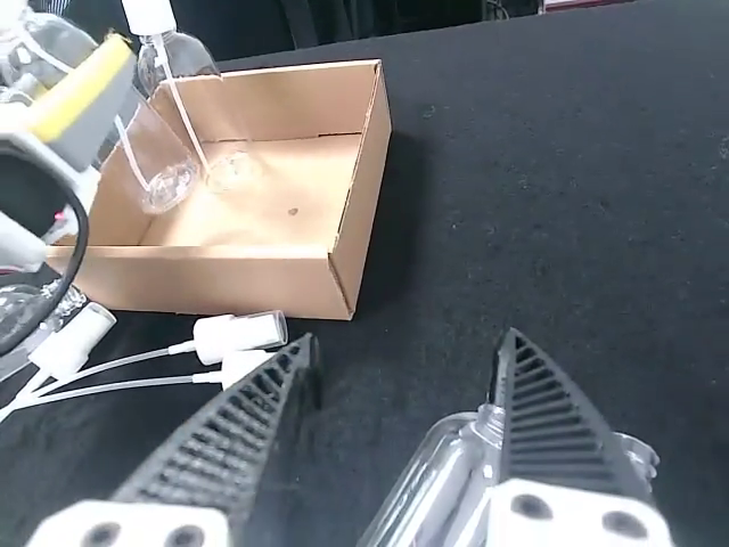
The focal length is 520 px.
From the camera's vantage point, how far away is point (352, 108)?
0.382m

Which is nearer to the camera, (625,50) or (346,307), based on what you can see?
(346,307)

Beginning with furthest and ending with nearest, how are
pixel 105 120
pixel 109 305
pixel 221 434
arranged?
pixel 109 305
pixel 105 120
pixel 221 434

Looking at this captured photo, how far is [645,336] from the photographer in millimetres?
256

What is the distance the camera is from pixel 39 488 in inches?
10.65

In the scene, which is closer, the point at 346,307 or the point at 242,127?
the point at 346,307

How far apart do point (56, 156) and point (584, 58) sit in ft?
1.204

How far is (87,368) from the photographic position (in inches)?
12.09

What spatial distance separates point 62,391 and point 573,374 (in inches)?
11.06

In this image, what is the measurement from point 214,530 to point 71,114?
19.7 cm

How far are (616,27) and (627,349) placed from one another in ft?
0.949

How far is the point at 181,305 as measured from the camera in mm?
320

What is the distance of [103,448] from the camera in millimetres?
276

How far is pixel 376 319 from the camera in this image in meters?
0.291

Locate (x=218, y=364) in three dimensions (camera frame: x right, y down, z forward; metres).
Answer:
(-0.080, 0.055, 0.297)

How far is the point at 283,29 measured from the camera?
84.1 cm

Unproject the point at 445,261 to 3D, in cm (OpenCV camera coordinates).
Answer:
(5.2, -0.4, 30.5)

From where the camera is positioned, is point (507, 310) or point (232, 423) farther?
point (507, 310)

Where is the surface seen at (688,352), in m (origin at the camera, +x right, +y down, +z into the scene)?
(0.158, 0.040, 0.247)

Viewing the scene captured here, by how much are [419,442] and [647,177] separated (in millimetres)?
213

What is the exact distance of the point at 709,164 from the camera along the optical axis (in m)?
0.312

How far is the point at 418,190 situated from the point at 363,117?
83mm

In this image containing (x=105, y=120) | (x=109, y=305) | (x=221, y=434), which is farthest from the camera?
(x=109, y=305)
